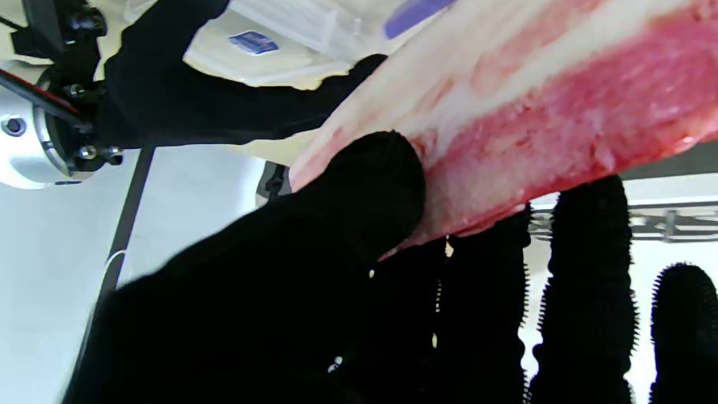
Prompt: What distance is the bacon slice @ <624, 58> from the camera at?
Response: 77 millimeters

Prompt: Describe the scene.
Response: Black, glove-like robotic fingers with ridged edges are close to the camera, along with a long piece of raw-looking meat that has pink and pale, fatty areas. Clear plastic containers and a purple object are at the top. Metal hardware and a cable are on the left, against a pale surface.

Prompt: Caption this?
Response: Black gripper fingers holding raw meat

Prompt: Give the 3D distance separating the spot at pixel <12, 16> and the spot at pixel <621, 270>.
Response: 628 millimeters

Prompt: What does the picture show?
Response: It shows a black, fingered gripper holding a pink and white piece of raw-looking meat near some clear plastic containers.

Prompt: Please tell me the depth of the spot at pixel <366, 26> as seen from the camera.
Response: 351 millimeters

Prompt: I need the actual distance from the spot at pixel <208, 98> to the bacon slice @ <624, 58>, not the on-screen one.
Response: 247 millimeters

